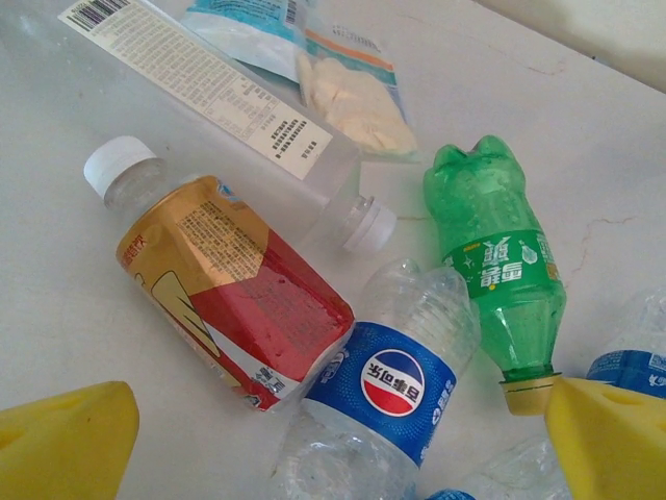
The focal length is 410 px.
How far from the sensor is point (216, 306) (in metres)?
0.154

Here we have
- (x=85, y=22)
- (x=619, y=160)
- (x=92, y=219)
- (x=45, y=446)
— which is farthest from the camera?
(x=619, y=160)

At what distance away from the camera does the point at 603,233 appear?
13.63 inches

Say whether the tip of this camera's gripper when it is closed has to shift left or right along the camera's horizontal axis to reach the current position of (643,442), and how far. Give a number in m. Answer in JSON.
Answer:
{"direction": "right", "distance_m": 0.048}

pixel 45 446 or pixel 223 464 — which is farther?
pixel 223 464

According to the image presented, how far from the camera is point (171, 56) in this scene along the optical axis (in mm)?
184

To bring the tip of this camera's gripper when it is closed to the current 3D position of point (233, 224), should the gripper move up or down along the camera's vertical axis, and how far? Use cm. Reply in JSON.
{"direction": "up", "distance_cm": 4.5}

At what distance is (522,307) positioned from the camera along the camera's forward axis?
21.1cm

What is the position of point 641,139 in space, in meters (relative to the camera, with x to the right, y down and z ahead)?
(0.330, -0.118, 0.434)

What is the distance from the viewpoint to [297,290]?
164 mm

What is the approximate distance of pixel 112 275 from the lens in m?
0.194

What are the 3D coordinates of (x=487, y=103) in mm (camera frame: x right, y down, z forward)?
(135, -128, 358)

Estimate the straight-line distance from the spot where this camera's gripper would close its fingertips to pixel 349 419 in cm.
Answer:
7.1

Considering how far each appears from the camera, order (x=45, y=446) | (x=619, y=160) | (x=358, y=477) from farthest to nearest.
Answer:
(x=619, y=160) > (x=358, y=477) > (x=45, y=446)

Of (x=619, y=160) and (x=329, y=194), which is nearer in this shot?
(x=329, y=194)

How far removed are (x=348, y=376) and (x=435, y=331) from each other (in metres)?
0.042

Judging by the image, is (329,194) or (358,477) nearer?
(358,477)

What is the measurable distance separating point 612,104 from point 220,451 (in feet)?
1.655

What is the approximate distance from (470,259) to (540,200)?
0.495ft

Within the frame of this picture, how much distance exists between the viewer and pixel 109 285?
0.192m

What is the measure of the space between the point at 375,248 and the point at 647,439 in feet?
0.504

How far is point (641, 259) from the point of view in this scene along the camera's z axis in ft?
1.152

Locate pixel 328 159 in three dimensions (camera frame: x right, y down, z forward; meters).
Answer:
(-0.003, -0.043, 0.195)

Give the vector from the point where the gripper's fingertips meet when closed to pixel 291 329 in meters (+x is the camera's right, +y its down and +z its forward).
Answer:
(-0.018, -0.004, 0.064)

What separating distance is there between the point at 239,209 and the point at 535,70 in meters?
0.377

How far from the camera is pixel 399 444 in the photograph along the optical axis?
0.155m

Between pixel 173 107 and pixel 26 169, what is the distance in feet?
0.278
